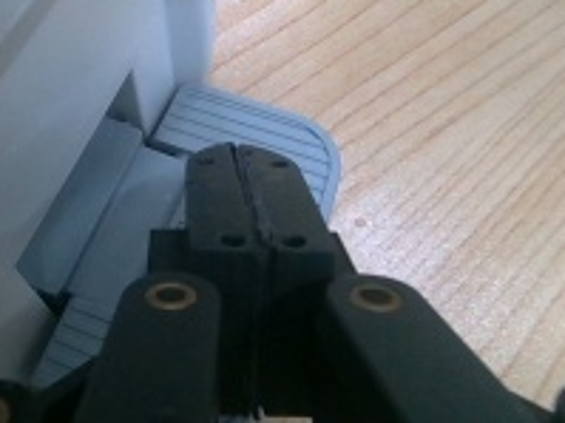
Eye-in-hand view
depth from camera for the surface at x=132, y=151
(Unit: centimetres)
11.7 cm
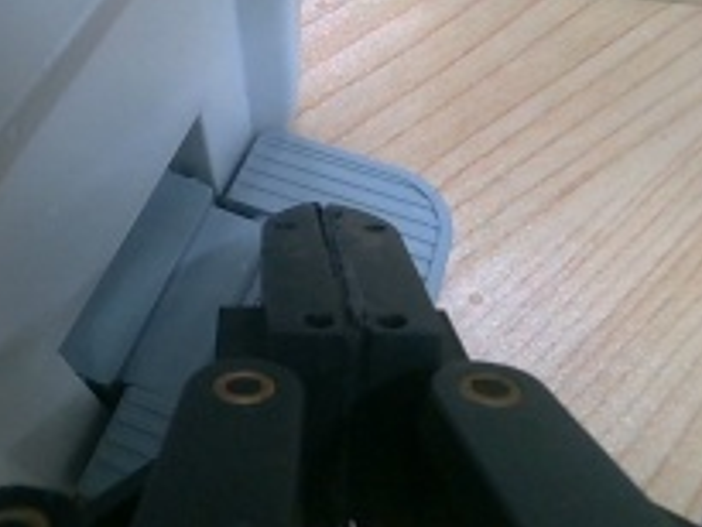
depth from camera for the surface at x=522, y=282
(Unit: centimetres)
13.7 cm
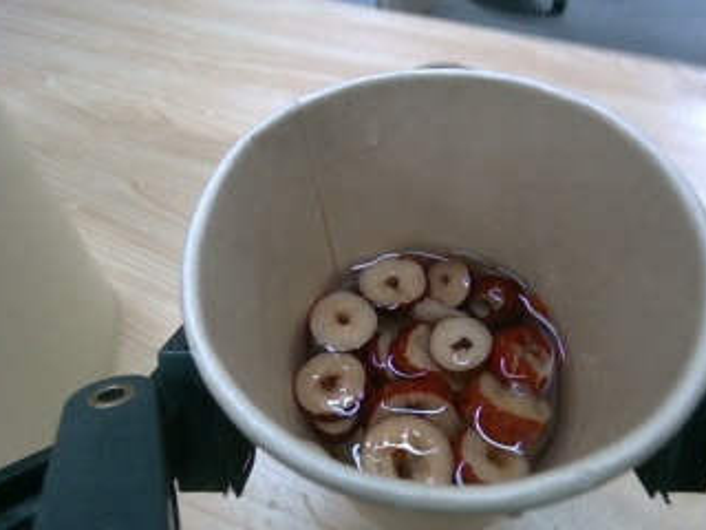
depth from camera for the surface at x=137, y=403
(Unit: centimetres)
6.5 cm
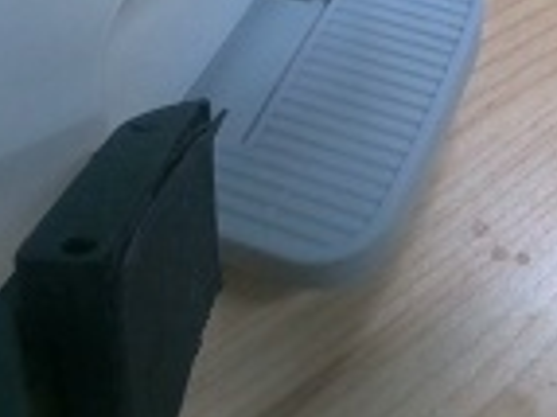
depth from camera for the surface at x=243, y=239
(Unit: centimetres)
14.8 cm
